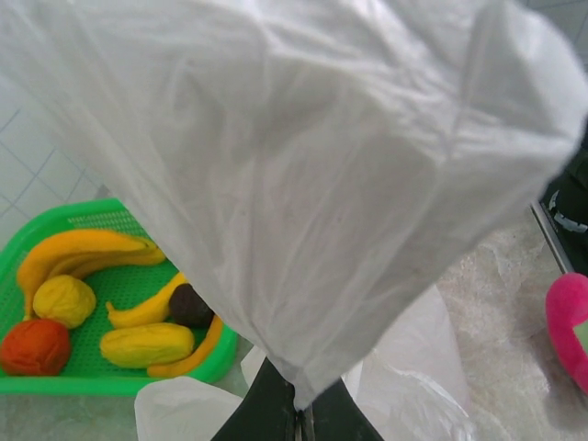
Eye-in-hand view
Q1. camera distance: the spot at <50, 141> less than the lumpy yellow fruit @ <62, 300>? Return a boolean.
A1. False

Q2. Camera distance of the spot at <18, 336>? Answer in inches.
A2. 17.1 inches

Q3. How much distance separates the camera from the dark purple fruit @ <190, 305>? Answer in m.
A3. 0.425 meters

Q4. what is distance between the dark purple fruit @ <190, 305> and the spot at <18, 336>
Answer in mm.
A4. 217 millimeters

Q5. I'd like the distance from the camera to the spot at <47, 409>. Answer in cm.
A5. 44.7 centimeters

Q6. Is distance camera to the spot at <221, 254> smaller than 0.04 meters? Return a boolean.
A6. False

